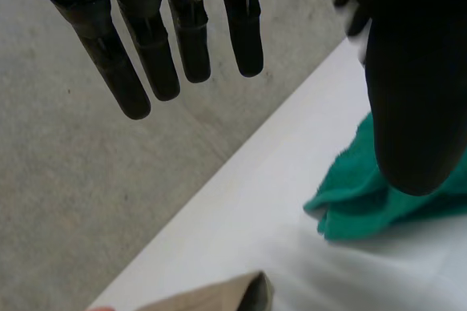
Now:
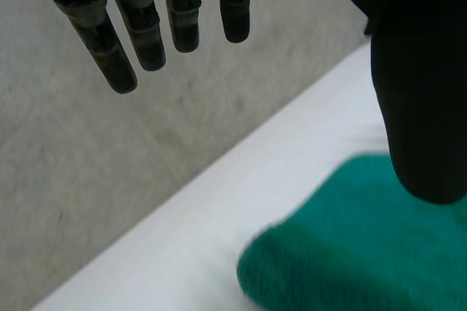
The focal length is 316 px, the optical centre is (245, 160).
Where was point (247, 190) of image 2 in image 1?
[287, 150]
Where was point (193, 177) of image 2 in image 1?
[235, 150]
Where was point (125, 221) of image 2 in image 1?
[180, 197]
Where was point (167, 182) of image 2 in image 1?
[212, 157]
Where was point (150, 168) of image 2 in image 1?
[196, 147]
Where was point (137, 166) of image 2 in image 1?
[184, 146]
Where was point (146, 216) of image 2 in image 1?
[198, 190]
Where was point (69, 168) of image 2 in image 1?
[126, 155]
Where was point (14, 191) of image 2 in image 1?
[86, 179]
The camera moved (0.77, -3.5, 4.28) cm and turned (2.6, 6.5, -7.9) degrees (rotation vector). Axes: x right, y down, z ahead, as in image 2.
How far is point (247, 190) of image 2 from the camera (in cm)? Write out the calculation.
Same point in image 1: (287, 150)
Lens distortion: small
Without the rotation = (287, 150) rotated by (-2.6, -6.5, 7.9) degrees = (251, 168)
Parallax in y = 168 - 190 = -22 px
Pixels from centre = 168 - 160 = 8 px
Depth = (focal length · move down - pixels from centre · move ahead) / parallax = (316 · (-3.5) - 8 · 4.28) / (-22) = (-1106 - 34.24) / (-22) = -1140.24 / (-22) = 51.8 cm
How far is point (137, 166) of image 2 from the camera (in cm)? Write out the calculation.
Same point in image 1: (184, 146)
Lens distortion: small
Without the rotation = (184, 146) rotated by (-2.6, -6.5, 7.9) degrees = (148, 149)
Parallax in y = 149 - 166 = -17 px
Pixels from centre = 149 - 160 = -11 px
Depth = (focal length · move down - pixels from centre · move ahead) / parallax = (316 · (-3.5) - (-11) · 4.28) / (-17) = (-1106 - (-47.08)) / (-17) = -1058.92 / (-17) = 62.3 cm
